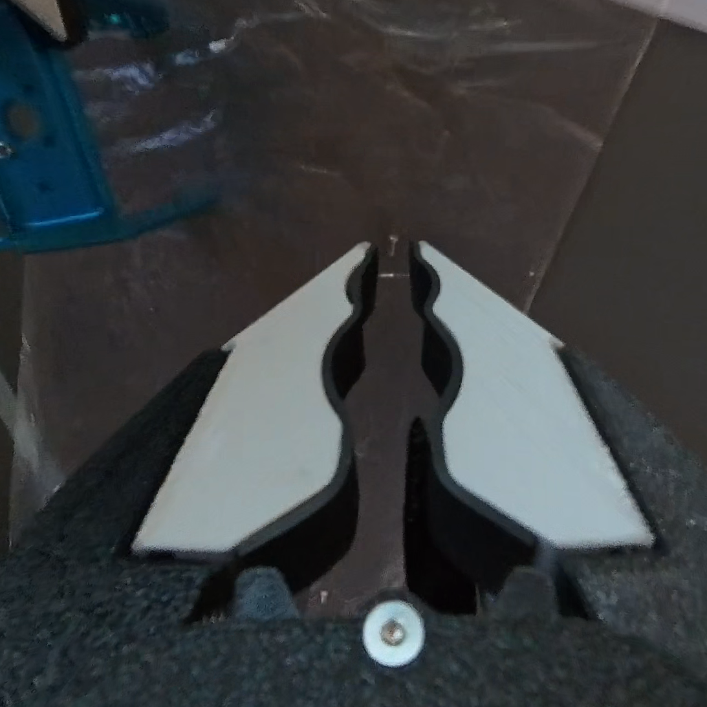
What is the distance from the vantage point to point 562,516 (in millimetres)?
67

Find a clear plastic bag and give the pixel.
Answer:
[350, 55]

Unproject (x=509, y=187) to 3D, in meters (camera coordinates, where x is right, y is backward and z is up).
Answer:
(0.049, -0.155, 0.053)

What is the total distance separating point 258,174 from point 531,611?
15.0 centimetres

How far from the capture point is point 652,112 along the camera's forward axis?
0.138 m

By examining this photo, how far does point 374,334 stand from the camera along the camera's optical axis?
0.187 meters

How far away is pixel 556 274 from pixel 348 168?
7.6 centimetres

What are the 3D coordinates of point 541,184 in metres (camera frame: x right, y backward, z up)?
(0.059, -0.153, 0.053)

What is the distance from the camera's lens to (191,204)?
16.9 cm

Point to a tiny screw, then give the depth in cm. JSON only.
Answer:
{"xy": [392, 247], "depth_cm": 17.1}

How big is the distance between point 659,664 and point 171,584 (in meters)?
0.052

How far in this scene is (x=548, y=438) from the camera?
7.7 centimetres

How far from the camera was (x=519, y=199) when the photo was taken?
156mm

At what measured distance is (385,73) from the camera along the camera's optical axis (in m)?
0.147

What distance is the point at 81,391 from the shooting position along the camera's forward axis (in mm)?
222
